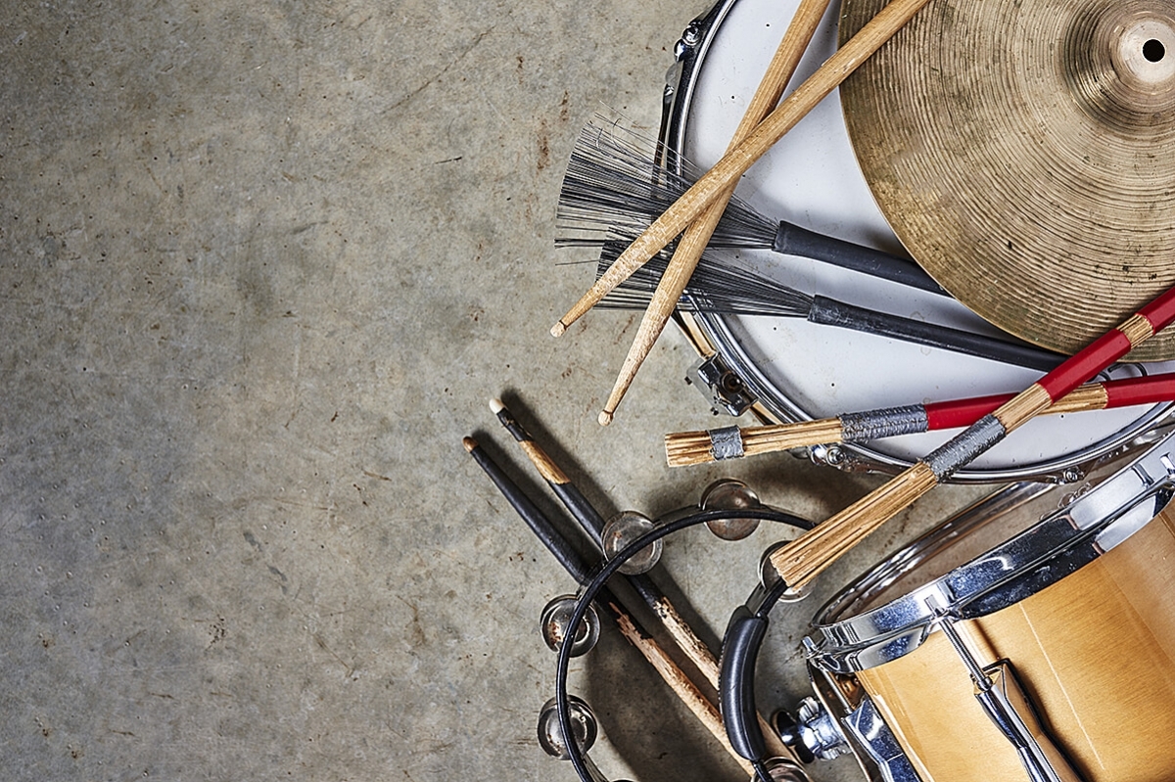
the wire brush bristle at (638, 190) max extent (millimeters):
127
the gray grip tape at (882, 423) width (millimeters):
15
the brush handle grip wrap at (929, 334) physical width (millimeters):
10
length (the gray grip tape at (882, 423)) (millimeters):
47
the brush handle grip wrap at (929, 334) → the gray grip tape at (882, 423) length (millimeters):
55
